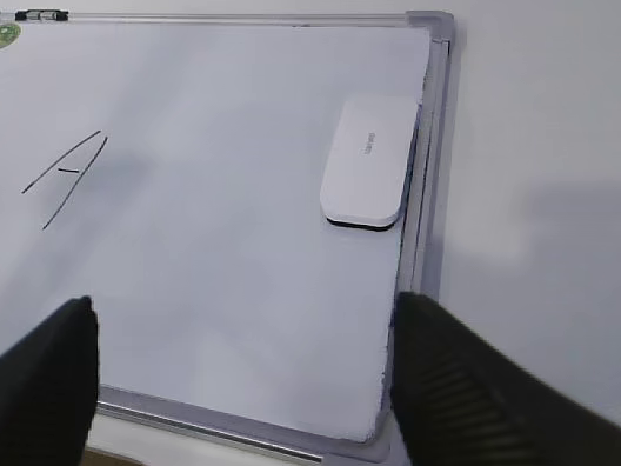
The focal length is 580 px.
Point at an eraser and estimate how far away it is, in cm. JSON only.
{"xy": [372, 159], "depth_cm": 45.0}
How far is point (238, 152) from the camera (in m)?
0.521
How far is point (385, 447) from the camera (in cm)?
34.1
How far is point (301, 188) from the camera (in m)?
0.482
